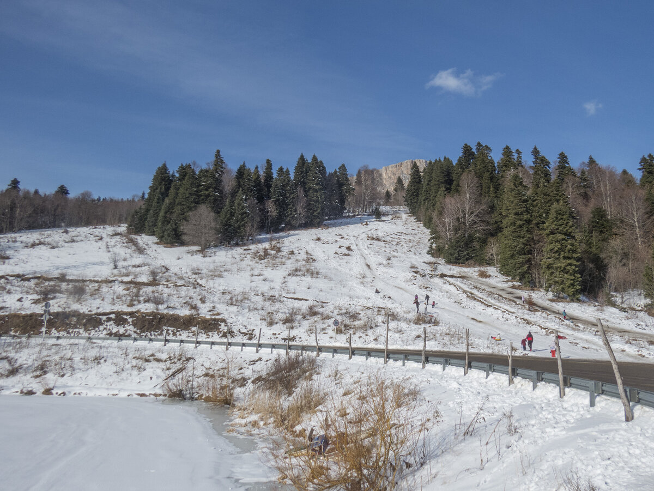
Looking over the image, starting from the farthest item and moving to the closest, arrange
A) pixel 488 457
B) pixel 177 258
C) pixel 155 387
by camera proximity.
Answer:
pixel 177 258, pixel 155 387, pixel 488 457

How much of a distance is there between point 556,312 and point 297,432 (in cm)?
3367

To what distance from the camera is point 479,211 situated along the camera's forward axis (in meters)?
59.8

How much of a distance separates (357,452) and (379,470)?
0.56 m

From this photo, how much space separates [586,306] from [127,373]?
4366cm

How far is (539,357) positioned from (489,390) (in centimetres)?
1286

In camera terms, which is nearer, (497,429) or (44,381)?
(497,429)

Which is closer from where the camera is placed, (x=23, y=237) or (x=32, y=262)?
(x=32, y=262)

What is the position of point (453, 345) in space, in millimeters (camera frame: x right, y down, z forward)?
(10180, 8091, 27328)

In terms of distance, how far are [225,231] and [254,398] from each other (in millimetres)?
51857

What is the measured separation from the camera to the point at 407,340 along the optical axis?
28.8 metres

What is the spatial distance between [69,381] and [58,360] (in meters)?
2.75

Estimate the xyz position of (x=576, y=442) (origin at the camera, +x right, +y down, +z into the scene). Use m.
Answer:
(5.12, 4.05, 6.95)

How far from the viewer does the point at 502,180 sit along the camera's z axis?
67125mm

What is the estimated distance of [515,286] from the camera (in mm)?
44219

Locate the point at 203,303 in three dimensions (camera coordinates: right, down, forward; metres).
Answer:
(-13.63, 6.41, 37.22)

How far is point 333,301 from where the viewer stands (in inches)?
1615

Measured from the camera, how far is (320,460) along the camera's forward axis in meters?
8.00

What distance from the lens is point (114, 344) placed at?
27.2m

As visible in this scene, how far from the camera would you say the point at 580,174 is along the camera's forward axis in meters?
71.7

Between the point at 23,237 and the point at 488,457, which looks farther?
the point at 23,237

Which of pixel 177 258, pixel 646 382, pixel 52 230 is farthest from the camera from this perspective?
pixel 52 230

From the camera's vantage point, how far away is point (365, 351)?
21.0 metres
